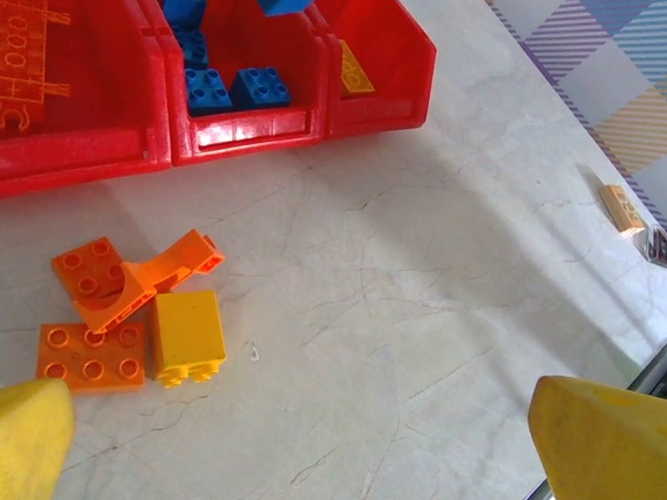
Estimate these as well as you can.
Measure the sideways offset of the orange bricks from the jaws.
(a) right: 3.9 inches (b) left: 3.9 inches
Answer: (b)
Along the gripper's forward direction, how far do the fingertips have left to the orange bricks?
(a) 8.3 inches (b) 4.1 inches
Answer: (b)
Is the robot's tool lined up with the loose yellow brick, allowing 2 inches of error?
(a) No (b) Yes
Answer: (a)
Tool tip moves 8 inches along its heading. Still short of the loose yellow brick afterwards?
(a) No (b) Yes
Answer: (a)
